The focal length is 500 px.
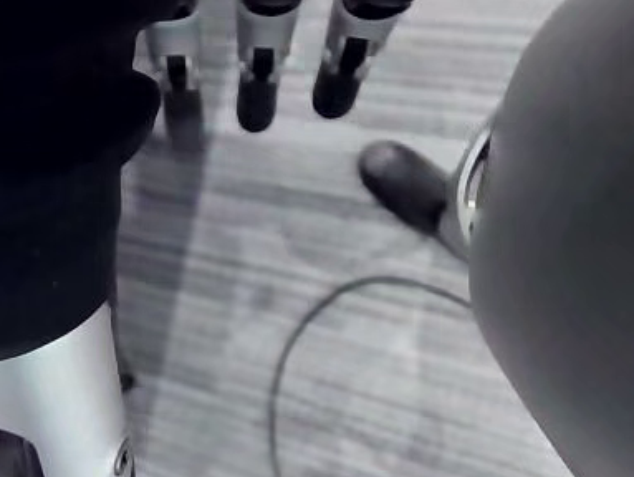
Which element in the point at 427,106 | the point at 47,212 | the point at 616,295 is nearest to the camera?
the point at 47,212

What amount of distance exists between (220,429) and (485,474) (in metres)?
0.29

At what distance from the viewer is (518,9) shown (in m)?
0.55

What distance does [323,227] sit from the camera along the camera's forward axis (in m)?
0.59

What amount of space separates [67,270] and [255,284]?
544 mm

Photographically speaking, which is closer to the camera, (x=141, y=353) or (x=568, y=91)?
(x=568, y=91)

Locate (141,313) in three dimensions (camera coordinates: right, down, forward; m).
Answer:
(-0.226, 0.098, 0.627)

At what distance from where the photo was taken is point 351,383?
1.931ft

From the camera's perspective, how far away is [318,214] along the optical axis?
0.59m

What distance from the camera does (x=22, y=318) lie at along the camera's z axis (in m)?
0.06

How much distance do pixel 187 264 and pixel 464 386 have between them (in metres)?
0.34

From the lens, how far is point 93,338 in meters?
0.08

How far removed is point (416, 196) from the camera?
56.7 cm

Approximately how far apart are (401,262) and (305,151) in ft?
0.55

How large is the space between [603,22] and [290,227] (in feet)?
1.55

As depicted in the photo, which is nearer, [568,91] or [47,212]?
[47,212]

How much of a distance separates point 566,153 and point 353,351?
474mm

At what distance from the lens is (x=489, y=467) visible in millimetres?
570

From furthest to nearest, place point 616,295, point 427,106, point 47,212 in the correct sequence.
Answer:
1. point 427,106
2. point 616,295
3. point 47,212

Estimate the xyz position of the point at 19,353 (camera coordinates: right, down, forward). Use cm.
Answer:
(-4.0, 1.6, 6.4)

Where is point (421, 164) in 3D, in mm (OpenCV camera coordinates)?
(112, -82, 567)

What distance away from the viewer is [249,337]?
606 millimetres
